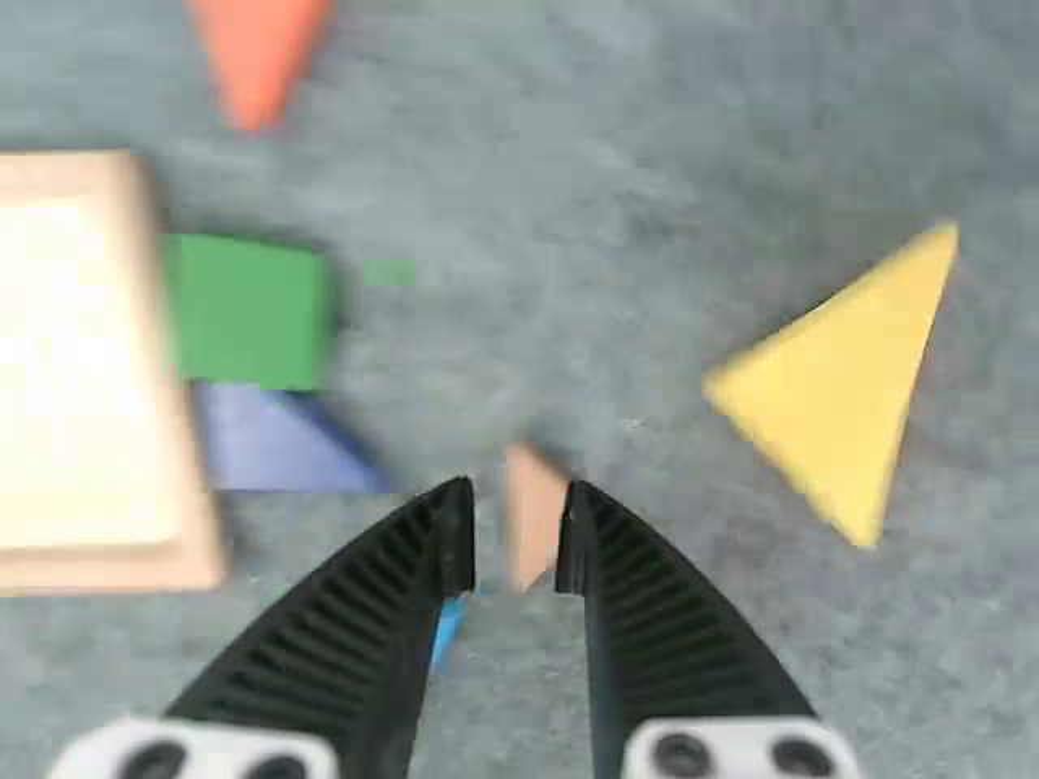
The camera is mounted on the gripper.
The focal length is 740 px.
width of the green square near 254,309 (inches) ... 1.6
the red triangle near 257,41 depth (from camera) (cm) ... 17.2
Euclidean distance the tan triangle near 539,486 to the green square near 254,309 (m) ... 0.092
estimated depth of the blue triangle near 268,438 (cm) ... 20.6
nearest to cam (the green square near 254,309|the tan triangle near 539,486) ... green square
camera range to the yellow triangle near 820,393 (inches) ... 8.0
